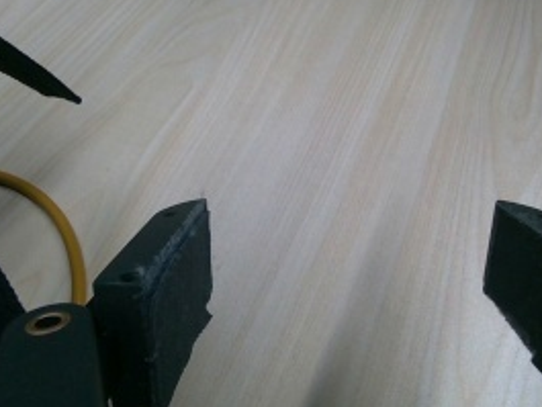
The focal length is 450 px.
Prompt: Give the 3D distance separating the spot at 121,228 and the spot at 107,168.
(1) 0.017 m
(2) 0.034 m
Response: 2

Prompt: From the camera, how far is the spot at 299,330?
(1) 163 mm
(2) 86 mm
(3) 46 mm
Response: 1

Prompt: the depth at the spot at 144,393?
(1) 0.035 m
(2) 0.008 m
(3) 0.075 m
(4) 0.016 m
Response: 3

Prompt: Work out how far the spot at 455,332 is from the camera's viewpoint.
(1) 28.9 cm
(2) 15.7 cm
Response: 2

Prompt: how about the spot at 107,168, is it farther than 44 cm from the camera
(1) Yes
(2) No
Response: 2

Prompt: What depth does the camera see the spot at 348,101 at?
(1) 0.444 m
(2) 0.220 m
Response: 2

